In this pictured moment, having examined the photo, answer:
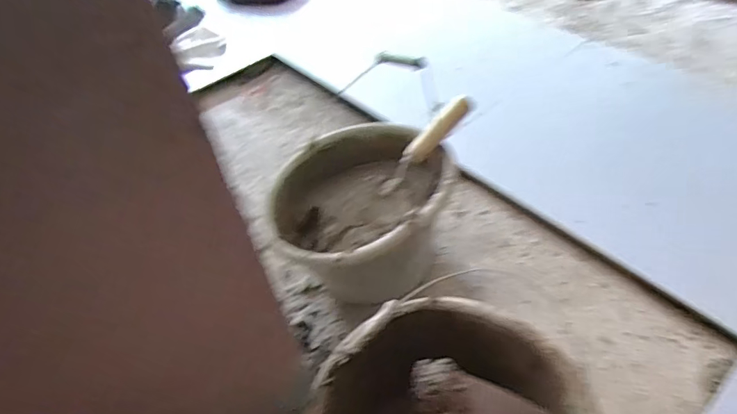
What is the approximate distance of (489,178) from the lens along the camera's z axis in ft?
3.064

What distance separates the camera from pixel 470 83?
1.129 metres

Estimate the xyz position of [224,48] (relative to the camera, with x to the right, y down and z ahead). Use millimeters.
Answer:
(-429, -472, 1362)

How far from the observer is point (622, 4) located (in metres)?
1.406

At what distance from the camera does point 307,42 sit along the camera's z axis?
4.591 feet

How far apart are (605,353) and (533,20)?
1.019 m

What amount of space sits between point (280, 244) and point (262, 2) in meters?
1.193

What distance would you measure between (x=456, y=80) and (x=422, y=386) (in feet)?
2.984

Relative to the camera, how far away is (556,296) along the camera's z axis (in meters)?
0.746

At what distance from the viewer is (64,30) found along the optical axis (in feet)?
0.507

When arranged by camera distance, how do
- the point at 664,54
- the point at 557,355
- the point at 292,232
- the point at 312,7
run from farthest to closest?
the point at 312,7, the point at 664,54, the point at 292,232, the point at 557,355

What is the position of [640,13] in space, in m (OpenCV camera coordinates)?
(0.808, -0.576, 1.364)

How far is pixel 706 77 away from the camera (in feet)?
3.682

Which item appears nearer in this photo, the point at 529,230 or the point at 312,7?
the point at 529,230

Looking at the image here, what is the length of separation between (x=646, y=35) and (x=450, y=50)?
1.711ft

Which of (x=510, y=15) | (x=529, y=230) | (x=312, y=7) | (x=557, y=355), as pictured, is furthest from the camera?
(x=312, y=7)

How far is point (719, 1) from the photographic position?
52.75 inches

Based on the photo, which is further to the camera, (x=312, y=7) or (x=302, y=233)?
(x=312, y=7)

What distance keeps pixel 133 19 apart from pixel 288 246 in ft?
1.505

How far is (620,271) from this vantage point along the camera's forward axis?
2.498 feet

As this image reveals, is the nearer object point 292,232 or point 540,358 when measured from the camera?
point 540,358

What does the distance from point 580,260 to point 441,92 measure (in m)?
0.516

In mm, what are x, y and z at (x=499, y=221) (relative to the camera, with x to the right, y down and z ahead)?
(247, 28, 865)
